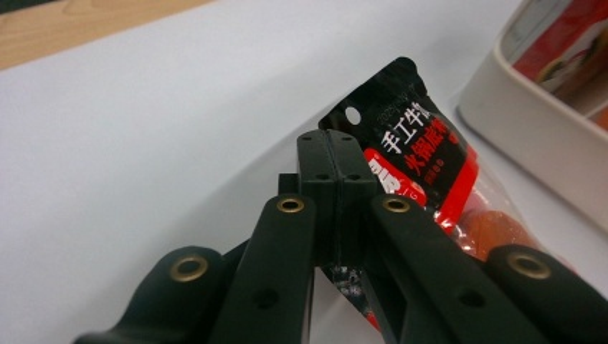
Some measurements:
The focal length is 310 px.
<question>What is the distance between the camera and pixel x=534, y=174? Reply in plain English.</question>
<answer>0.194 metres or so.</answer>
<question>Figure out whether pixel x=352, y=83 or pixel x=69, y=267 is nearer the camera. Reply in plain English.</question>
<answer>I'd say pixel x=69, y=267.</answer>
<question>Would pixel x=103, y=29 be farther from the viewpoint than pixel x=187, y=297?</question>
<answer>Yep.</answer>
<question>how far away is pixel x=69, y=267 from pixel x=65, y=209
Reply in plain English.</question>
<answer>roughly 0.026 metres</answer>
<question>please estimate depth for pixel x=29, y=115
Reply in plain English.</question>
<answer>0.152 metres from the camera.</answer>
